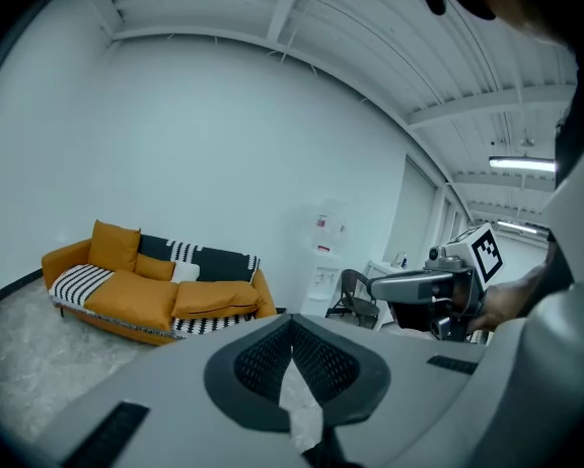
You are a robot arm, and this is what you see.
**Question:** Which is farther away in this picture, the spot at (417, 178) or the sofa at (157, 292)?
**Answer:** spot at (417, 178)

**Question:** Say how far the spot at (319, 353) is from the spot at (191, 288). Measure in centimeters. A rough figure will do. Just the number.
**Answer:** 99

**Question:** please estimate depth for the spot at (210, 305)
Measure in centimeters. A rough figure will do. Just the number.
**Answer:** 70

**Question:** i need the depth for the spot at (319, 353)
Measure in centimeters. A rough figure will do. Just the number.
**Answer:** 7

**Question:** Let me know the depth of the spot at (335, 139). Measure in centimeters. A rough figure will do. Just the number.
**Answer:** 145

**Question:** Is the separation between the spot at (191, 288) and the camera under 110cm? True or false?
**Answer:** true

